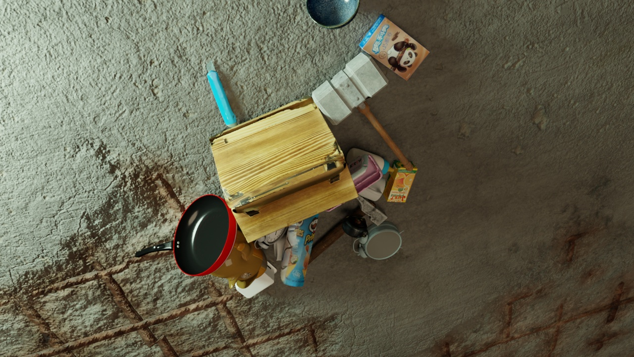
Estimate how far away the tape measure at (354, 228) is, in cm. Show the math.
Opposite edges: (341, 226), (367, 226)
Physical size across the line of sight ≈ 7.2 cm
Size in the image = 367 - 341 = 26 px
Focal length ≈ 450 px
Depth = focal length * physical size / size in the image = 450 * 7.2 / 26 = 124.6 cm
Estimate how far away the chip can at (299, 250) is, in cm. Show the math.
Opposite edges: (304, 219), (290, 286)
Physical size across the line of sight ≈ 18.9 cm
Size in the image = sqrt((304 - 290)^2 + (286 - 219)^2) = 68 px
Depth = focal length * physical size / size in the image = 450 * 18.9 / 68 = 125.1 cm
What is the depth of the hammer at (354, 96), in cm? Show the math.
Opposite edges: (334, 75), (412, 170)
Physical size across the line of sight ≈ 30.2 cm
Size in the image = sqrt((412 - 334)^2 + (170 - 75)^2) = 123 px
Depth = focal length * physical size / size in the image = 450 * 30.2 / 123 = 110.5 cm
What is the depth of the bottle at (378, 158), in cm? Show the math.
Opposite edges: (347, 154), (390, 166)
Physical size across the line of sight ≈ 12.2 cm
Size in the image = sqrt((390 - 347)^2 + (166 - 154)^2) = 45 px
Depth = focal length * physical size / size in the image = 450 * 12.2 / 45 = 122.0 cm
